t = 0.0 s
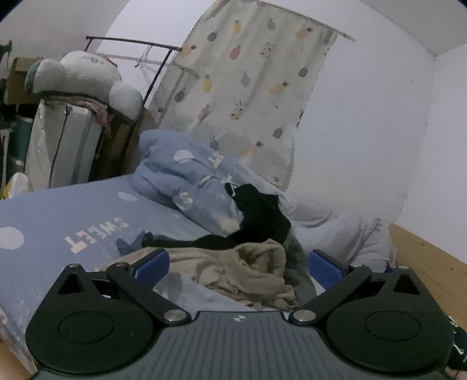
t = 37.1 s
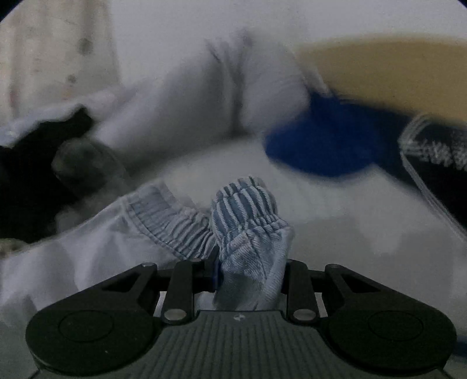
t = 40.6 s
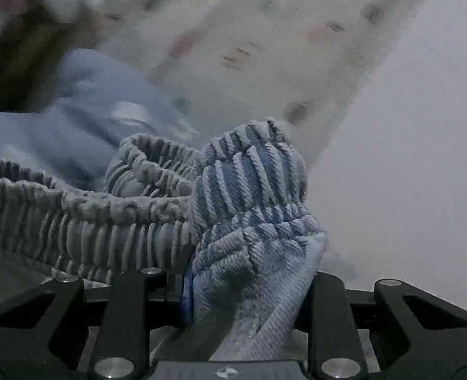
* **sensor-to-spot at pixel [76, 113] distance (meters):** 1.0
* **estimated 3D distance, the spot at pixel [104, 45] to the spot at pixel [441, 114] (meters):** 1.5
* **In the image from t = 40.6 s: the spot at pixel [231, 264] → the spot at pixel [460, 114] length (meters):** 1.8
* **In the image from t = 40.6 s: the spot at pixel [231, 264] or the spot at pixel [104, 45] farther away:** spot at pixel [104, 45]
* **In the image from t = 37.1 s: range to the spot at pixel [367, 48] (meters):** 0.7
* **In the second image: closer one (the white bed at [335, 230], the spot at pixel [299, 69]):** white bed at [335, 230]
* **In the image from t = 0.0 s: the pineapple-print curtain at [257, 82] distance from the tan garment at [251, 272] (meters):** 1.3
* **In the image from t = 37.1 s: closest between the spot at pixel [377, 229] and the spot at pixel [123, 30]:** spot at pixel [377, 229]
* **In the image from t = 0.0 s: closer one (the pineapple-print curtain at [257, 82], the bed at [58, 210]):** bed
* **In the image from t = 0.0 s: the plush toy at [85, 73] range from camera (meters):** 0.8
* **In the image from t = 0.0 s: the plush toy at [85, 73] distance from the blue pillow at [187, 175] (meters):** 0.8
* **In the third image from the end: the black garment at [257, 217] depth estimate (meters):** 0.8
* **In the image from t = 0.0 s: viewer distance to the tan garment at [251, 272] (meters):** 0.5
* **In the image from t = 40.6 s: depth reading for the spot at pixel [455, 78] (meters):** 1.5
